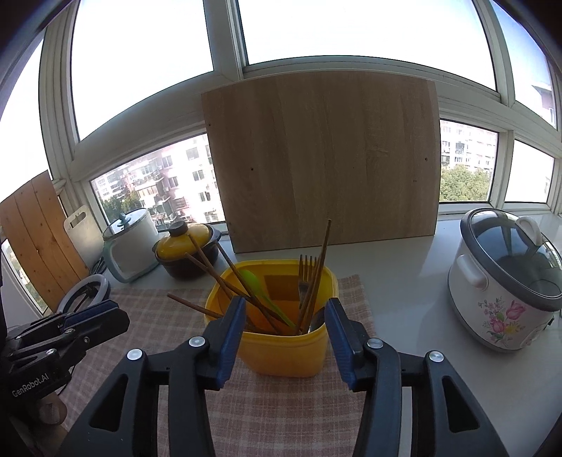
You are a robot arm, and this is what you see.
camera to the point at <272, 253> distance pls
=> The distance between the camera and the point at <272, 253> comes out to 53.8 centimeters.
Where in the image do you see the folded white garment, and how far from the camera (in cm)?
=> I don't see the folded white garment anywhere in the frame.
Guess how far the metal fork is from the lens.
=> From where the picture was taken, the metal fork is about 27.1 centimeters away.
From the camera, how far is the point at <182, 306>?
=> The photo places the point at <182, 306> at a depth of 42.0 centimeters.
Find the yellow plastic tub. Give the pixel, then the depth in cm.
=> <281, 355>, 20.8 centimeters
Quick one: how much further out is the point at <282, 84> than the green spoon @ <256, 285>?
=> The front-to-back separation from the green spoon @ <256, 285> back to the point at <282, 84> is 8.0 centimeters.
